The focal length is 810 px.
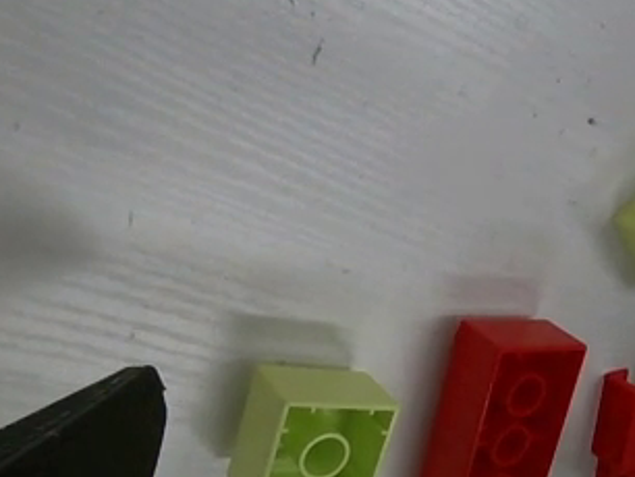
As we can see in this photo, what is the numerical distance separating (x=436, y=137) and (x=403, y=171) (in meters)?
0.012

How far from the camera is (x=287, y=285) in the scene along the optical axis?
0.200m

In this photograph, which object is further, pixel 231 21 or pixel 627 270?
pixel 627 270

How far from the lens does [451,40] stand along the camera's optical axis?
0.196m

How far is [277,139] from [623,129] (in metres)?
0.105

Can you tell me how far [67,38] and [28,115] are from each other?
16mm

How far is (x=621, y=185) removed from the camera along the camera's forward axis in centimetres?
23.4

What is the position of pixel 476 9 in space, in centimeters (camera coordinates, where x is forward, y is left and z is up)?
(19.6, -3.8, 5.5)

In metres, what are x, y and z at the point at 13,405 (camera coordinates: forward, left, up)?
(0.182, 0.065, -0.036)

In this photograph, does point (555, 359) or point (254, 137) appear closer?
point (254, 137)

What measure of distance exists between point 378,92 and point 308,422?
8.0 cm

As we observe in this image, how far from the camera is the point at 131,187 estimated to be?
6.99 inches

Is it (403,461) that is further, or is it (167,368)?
(403,461)

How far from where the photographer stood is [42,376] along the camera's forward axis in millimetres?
183

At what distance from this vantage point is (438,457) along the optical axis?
8.98 inches

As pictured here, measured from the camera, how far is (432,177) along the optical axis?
20.7 cm

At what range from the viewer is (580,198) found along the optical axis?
0.229 m

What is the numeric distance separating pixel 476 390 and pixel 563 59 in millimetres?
91

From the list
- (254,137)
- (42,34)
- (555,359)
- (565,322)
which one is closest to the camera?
(42,34)

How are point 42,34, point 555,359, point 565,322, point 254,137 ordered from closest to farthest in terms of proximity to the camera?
1. point 42,34
2. point 254,137
3. point 555,359
4. point 565,322

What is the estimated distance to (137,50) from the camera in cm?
16.9

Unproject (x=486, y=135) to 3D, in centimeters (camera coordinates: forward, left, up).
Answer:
(20.9, -4.4, 2.7)
